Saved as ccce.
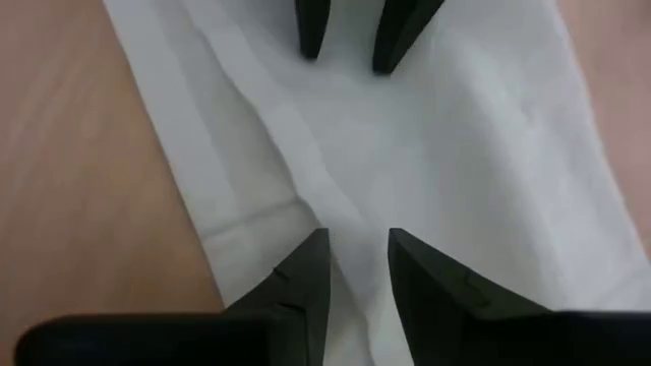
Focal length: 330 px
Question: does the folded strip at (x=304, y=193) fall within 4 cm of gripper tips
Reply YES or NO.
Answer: YES

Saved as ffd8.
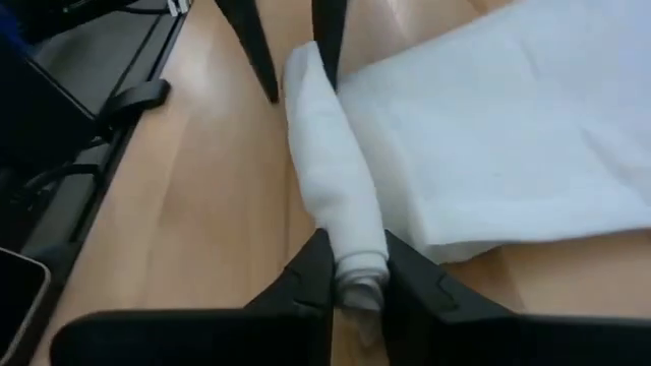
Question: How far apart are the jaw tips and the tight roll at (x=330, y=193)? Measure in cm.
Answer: 2.0 cm

